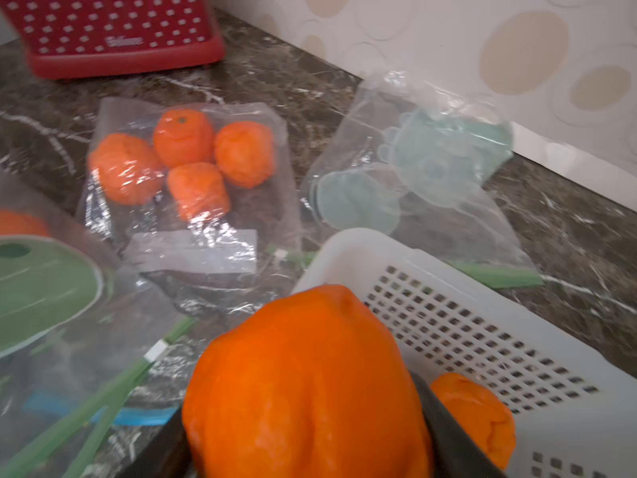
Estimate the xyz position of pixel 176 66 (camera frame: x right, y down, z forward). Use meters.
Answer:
(-0.229, -0.257, 0.420)

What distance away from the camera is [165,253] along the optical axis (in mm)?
296

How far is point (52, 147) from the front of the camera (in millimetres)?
341

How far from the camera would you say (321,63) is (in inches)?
19.71

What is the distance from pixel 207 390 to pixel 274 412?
0.063ft

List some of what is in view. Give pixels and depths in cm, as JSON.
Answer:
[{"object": "orange", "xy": [303, 385], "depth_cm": 6.1}]

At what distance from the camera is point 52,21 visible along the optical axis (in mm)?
336

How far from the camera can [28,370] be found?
0.755 feet

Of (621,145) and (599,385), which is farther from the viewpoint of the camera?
(621,145)

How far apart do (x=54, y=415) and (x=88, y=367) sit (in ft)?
0.121

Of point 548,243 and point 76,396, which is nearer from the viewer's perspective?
point 76,396

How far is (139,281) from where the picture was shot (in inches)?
10.93

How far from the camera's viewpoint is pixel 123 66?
15.51 inches

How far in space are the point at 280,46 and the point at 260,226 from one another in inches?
14.89

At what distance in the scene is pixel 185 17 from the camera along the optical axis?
38.3 centimetres

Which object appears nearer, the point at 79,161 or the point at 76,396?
the point at 76,396

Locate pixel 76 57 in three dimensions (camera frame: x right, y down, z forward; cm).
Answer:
(-34.7, -24.2, 37.0)

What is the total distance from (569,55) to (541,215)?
20.7 cm
